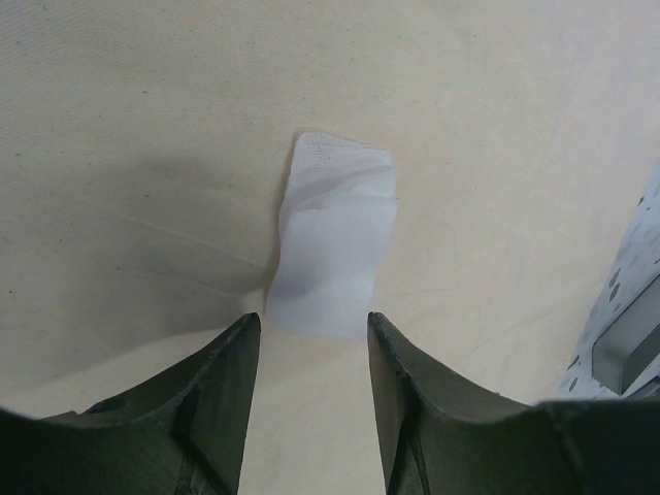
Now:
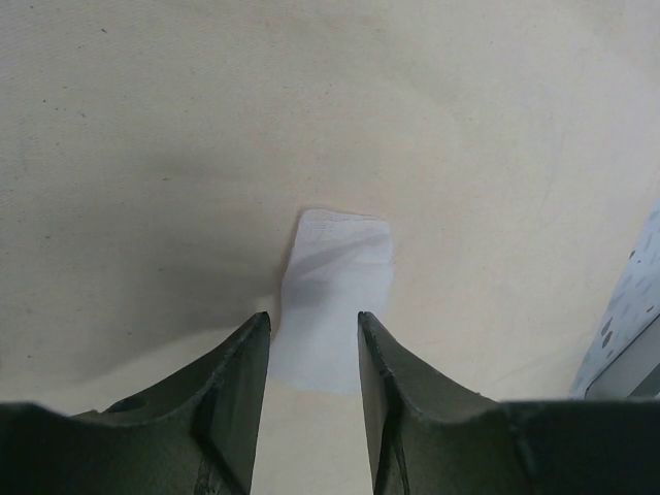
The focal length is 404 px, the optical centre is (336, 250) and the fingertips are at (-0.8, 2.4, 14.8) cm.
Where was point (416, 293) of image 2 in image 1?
[420, 233]
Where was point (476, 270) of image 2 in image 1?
[483, 211]
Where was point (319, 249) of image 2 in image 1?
[317, 177]
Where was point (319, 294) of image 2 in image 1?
[319, 231]
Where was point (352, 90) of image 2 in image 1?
out of view
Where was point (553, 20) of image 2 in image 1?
out of view
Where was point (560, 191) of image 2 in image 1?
[569, 125]
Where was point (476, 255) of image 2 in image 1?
[483, 193]
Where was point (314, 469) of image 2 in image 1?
[321, 421]
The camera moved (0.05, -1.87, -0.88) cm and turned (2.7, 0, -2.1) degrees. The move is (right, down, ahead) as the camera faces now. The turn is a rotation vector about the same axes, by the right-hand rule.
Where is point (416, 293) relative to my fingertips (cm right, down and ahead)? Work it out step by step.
In image 1: (420, 233)
Lens distortion: small
Without the rotation = (420, 233) rotated by (-2.7, 0, 2.1) degrees = (420, 255)
Shift in y = 255 - 293 = -38 px
Pixels from centre = 255 - 250 = 5 px
Depth = (focal length × move down - pixels from centre × move ahead) / shift = (404 × (-1.87) - 5 × (-0.88)) / (-38) = (-755.48 - (-4.4)) / (-38) = -751.08 / (-38) = 19.8 cm
Right of the camera = (x - centre x) × depth / focal length = (416 - 336) × 19.8 / 404 = 3.9 cm
Down from the camera = (y - centre y) × depth / focal length = (293 - 250) × 19.8 / 404 = 2.1 cm
From the fingertips = (right, down, depth) - fingertips = (3.9, 2.1, 19.8) - (-0.8, 2.4, 14.8) = (4.7, -0.3, 5.0) cm
Would the fingertips close on that exact spot? no
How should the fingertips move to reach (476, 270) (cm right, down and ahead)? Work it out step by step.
In image 1: (483, 211)
Lens distortion: small
Without the rotation = (483, 211) rotated by (-2.7, 0, 2.1) degrees = (484, 236)
Shift in y = 236 - 270 = -34 px
Pixels from centre = 236 - 250 = -14 px
Depth = (focal length × move down - pixels from centre × move ahead) / shift = (404 × (-1.87) - (-14) × (-0.88)) / (-34) = (-755.48 - 12.32) / (-34) = -767.8 / (-34) = 22.6 cm
Right of the camera = (x - centre x) × depth / focal length = (476 - 336) × 22.6 / 404 = 7.8 cm
Down from the camera = (y - centre y) × depth / focal length = (270 - 250) × 22.6 / 404 = 1.1 cm
From the fingertips = (right, down, depth) - fingertips = (7.8, 1.1, 22.6) - (-0.8, 2.4, 14.8) = (8.6, -1.3, 7.8) cm
Would the fingertips close on that exact spot? no
